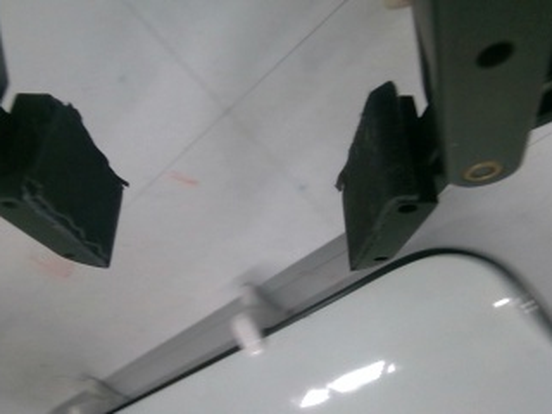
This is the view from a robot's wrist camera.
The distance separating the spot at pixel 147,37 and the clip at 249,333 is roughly 15 cm.
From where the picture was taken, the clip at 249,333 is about 19 cm away.
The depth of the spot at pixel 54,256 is 22 cm.
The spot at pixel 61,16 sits 15 cm from the camera.
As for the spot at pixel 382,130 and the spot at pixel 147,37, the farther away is the spot at pixel 147,37.
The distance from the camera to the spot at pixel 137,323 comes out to 25 cm.
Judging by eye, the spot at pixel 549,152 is 16 cm from the camera.
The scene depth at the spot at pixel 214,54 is 15 cm.
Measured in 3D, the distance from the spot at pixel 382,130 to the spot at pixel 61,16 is 14 cm.
